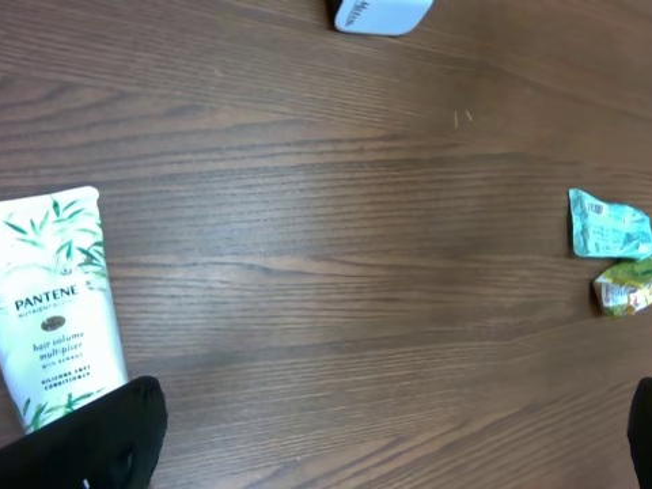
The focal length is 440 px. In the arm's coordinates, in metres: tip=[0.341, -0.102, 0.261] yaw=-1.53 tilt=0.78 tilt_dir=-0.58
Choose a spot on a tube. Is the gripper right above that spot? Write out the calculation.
Tube: at (30, 238)
Spot straight below the gripper: (206, 336)
Gap right in the image ≈ -0.108 m
Gap up in the image ≈ 0.061 m
Image right, in the arm's axes = (cos(yaw), sin(yaw)) = (cos(-1.53), sin(-1.53)) = (0.041, -0.999)
Image up, in the arm's axes = (-sin(yaw), cos(yaw)) = (0.999, 0.041)
Move = gap right · image right + gap up · image up = -0.108 · (0.041, -0.999) + 0.061 · (0.999, 0.041) = (0.057, 0.110) m
New position = tip + move = (0.341, -0.102) + (0.057, 0.110) = (0.398, 0.008) m
Length of the move = √(0.057² + 0.110²) = 0.124 m
Lined up (within 0.02 m)? 0.124 ≥ 0.02, so no
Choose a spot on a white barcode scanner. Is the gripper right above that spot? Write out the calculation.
White barcode scanner: at (381, 21)
Spot straight below the gripper: (206, 336)
Gap right in the image ≈ 0.128 m
Gap up in the image ≈ 0.285 m
Image right, in the arm's axes = (cos(yaw), sin(yaw)) = (cos(-1.53), sin(-1.53)) = (0.041, -0.999)
Image up, in the arm's axes = (-sin(yaw), cos(yaw)) = (0.999, 0.041)
Move = gap right · image right + gap up · image up = 0.128 · (0.041, -0.999) + 0.285 · (0.999, 0.041) = (0.290, -0.116) m
New position = tip + move = (0.341, -0.102) + (0.290, -0.116) = (0.631, -0.218) m
Length of the move = √(0.290² + (-0.116)²) = 0.312 m
Lined up (within 0.02 m)? 0.312 ≥ 0.02, so no
